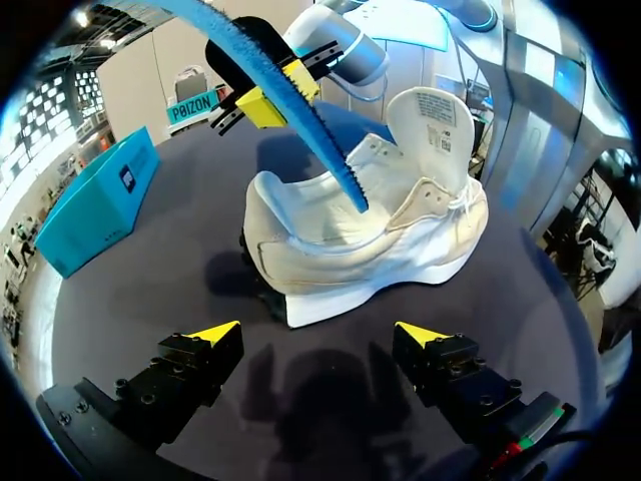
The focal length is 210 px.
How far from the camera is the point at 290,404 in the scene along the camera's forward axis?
0.136 m

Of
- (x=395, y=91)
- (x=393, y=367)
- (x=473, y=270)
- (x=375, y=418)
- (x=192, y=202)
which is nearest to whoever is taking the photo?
(x=375, y=418)

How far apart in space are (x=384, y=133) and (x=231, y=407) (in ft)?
1.894

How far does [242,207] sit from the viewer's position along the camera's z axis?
0.970 feet

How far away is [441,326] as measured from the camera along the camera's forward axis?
16.9 cm

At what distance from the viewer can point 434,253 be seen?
166 mm

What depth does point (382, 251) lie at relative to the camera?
0.437 ft

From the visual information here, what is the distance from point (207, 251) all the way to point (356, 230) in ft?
0.605

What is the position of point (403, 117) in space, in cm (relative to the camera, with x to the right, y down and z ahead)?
(6.7, -10.1, 13.7)

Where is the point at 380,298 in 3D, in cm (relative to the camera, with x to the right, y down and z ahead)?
(5.9, 5.1, 19.5)

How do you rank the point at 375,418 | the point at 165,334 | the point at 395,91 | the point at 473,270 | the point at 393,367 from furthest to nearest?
the point at 395,91 > the point at 473,270 > the point at 165,334 > the point at 393,367 > the point at 375,418

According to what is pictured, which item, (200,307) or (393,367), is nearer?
(393,367)

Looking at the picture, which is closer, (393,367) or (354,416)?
(354,416)

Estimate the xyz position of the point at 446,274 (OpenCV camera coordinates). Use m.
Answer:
(0.129, 0.029, 0.186)

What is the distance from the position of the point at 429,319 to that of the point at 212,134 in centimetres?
74.0

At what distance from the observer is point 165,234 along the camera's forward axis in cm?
27.2

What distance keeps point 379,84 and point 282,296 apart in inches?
99.85

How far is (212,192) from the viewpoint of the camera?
0.330m

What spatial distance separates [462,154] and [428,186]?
0.140 feet

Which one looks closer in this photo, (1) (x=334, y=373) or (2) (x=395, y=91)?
(1) (x=334, y=373)

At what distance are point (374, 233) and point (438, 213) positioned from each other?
55mm

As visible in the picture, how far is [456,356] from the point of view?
6.4 centimetres

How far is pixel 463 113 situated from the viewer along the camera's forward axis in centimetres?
9.1
